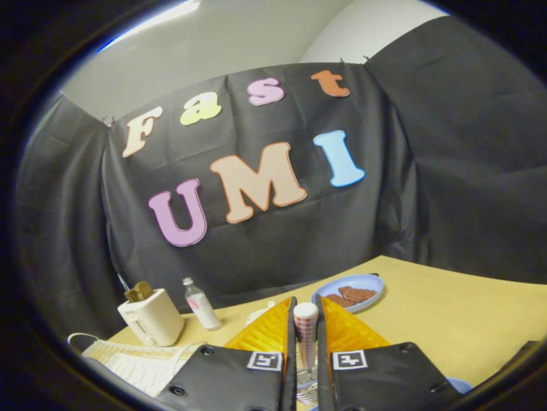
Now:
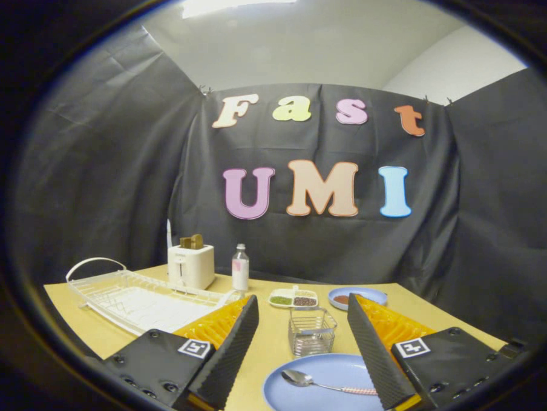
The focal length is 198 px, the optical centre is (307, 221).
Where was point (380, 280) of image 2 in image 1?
[362, 259]
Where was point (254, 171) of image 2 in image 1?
[178, 189]
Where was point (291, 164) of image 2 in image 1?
[214, 166]
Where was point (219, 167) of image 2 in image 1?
[143, 197]
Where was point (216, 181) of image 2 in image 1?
[145, 214]
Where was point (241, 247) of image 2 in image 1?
[187, 281]
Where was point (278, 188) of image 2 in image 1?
[210, 198]
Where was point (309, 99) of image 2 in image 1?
[216, 92]
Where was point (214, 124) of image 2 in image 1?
[124, 153]
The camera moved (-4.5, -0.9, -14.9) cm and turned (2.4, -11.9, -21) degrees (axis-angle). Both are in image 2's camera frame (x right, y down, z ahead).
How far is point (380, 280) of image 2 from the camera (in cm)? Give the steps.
Same point in image 1: (362, 259)
Lens distortion: too large to triangulate
Depth by eye ≈ 97.1 cm
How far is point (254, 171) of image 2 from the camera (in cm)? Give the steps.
Same point in image 1: (178, 189)
Lens distortion: too large to triangulate
Depth by eye ≈ 104.3 cm
